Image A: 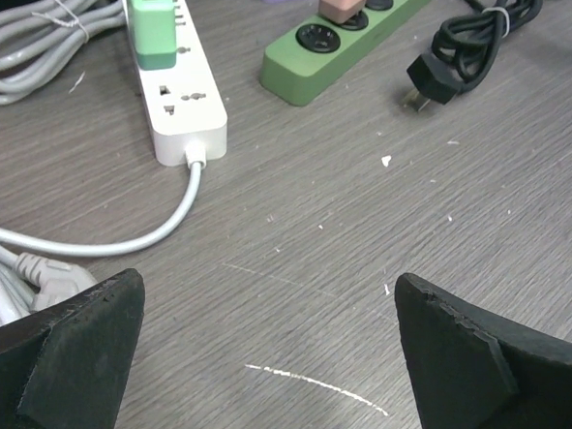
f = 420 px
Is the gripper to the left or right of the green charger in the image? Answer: right
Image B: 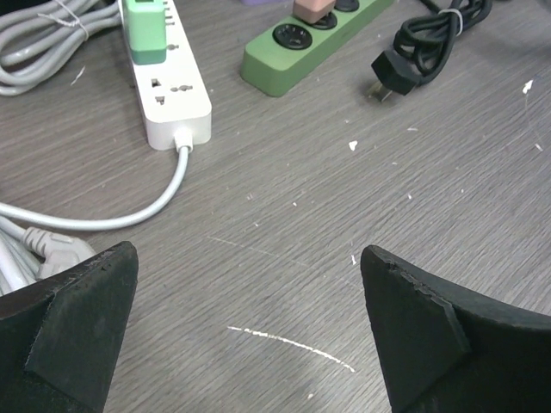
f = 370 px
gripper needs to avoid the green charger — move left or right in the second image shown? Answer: right
